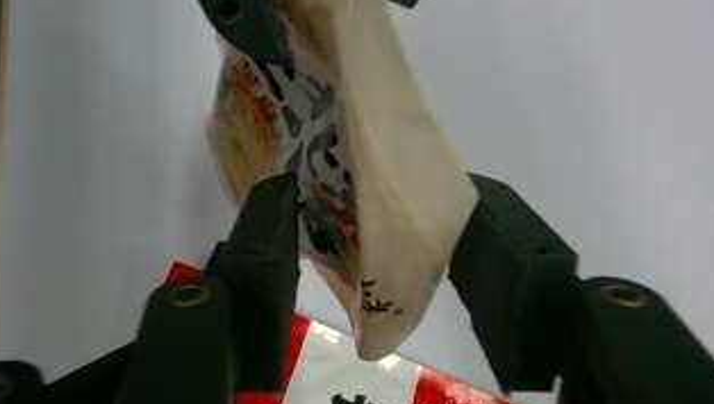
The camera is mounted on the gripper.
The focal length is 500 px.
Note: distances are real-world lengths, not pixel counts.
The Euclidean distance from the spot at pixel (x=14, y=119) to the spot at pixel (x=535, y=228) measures 24.6 cm.
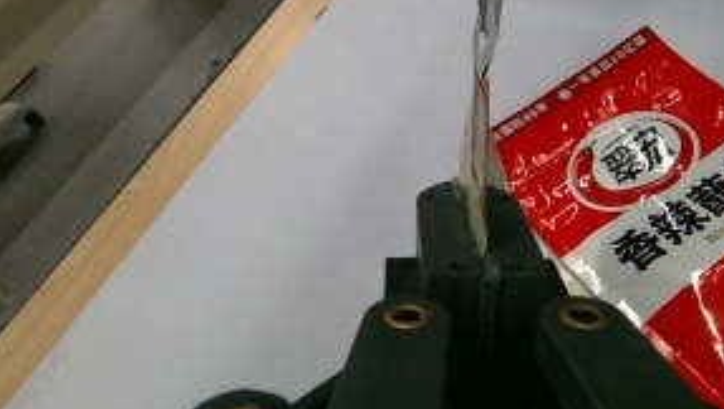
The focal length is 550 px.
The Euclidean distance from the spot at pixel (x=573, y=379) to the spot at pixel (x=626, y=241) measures 27.4 cm.
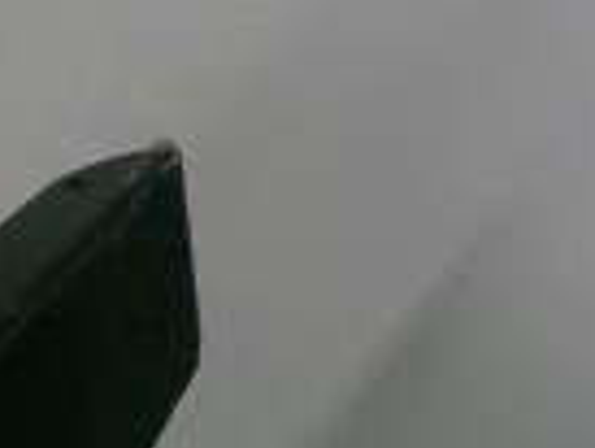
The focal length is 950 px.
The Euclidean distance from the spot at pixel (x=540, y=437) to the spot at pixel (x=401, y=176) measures 4.3 cm.
